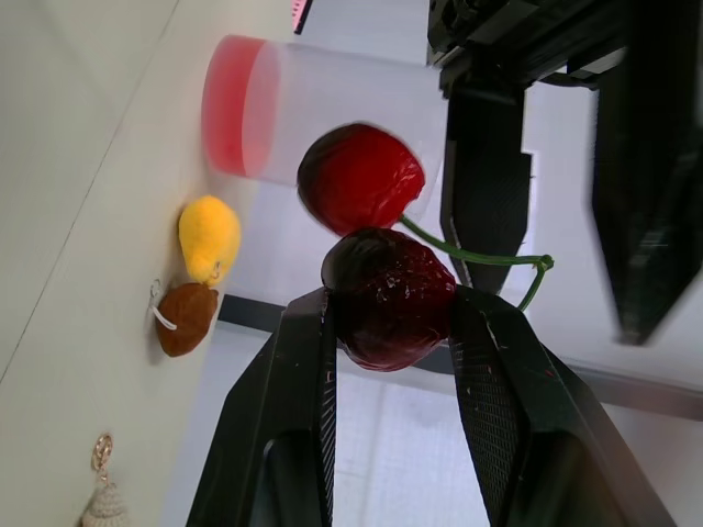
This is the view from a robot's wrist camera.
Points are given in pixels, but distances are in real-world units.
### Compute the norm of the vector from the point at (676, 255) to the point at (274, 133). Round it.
Somewhere around 42 cm.

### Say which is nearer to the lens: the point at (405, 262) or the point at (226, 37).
The point at (405, 262), it seems.

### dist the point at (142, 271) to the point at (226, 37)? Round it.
It's about 26 cm.

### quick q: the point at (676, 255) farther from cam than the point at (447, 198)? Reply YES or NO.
NO

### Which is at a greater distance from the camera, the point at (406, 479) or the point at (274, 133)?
The point at (406, 479) is deeper.

